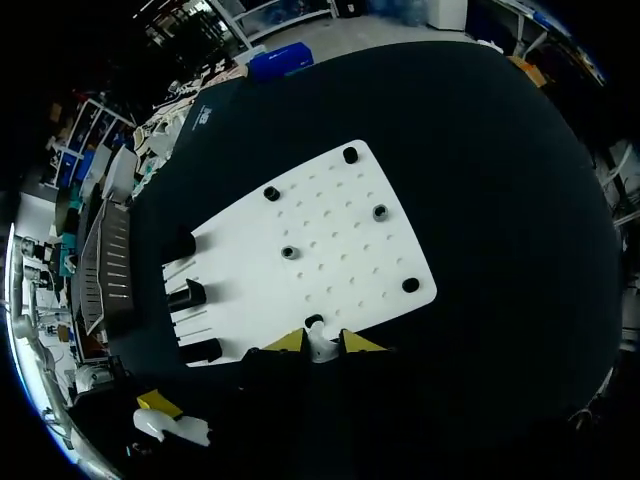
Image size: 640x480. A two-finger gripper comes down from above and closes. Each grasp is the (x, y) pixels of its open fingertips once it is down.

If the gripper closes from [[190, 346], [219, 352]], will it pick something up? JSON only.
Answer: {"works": false, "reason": "finger_hits_object"}

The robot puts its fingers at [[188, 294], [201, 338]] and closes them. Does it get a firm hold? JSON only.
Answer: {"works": false, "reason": "finger_hits_object"}

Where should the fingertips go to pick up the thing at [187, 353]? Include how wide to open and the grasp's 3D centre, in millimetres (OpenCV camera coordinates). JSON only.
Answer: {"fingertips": [[200, 330], [213, 366]], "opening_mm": 43, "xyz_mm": [-130, 108, 189]}

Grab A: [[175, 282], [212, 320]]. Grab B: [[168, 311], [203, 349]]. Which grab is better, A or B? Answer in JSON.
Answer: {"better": "A", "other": "misses"}

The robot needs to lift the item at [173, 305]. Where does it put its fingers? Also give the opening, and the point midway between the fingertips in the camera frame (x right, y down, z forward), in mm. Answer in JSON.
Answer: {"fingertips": [[184, 271], [202, 327]], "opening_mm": 69, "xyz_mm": [-150, 54, 202]}

